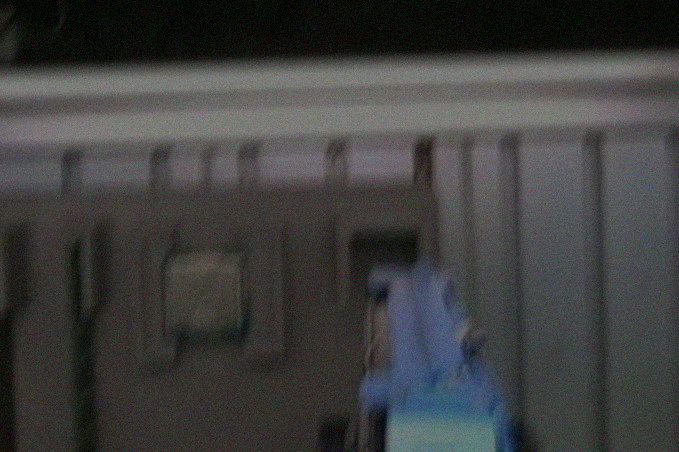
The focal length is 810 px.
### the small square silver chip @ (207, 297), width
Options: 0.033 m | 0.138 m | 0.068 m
0.033 m

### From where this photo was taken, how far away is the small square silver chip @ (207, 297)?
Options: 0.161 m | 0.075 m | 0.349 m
0.349 m

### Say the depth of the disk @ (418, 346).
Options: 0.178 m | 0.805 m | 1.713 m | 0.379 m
0.178 m

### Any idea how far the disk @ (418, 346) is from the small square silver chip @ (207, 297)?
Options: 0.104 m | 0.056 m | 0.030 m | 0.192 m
0.192 m

